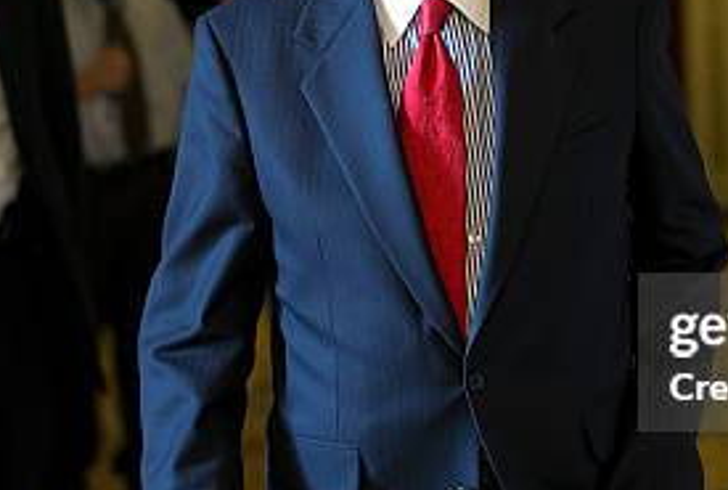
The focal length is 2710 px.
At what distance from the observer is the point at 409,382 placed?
107 inches

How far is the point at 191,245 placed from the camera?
278 centimetres

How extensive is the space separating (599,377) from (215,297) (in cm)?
40

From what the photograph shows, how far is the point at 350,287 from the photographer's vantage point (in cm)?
272

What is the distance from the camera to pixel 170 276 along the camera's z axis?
2788 mm

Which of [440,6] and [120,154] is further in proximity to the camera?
[120,154]

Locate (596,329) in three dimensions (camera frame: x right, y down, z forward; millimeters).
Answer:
(239, 87, 2776)

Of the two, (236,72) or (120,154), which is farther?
(120,154)

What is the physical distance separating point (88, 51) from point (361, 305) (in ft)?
13.1

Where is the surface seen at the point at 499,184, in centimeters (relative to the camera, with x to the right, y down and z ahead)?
(13, -6, 269)

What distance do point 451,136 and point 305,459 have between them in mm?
365

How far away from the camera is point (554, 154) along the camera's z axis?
8.93 feet

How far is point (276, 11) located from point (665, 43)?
416mm

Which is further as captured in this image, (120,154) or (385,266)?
(120,154)

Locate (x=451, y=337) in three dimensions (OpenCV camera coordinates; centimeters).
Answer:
(9, 9, 269)

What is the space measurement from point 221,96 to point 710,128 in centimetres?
1027

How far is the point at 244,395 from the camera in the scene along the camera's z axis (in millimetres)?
2896

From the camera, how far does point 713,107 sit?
12.8 metres

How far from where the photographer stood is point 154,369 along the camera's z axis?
2.79 m

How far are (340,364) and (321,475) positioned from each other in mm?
127

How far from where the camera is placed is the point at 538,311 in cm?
272
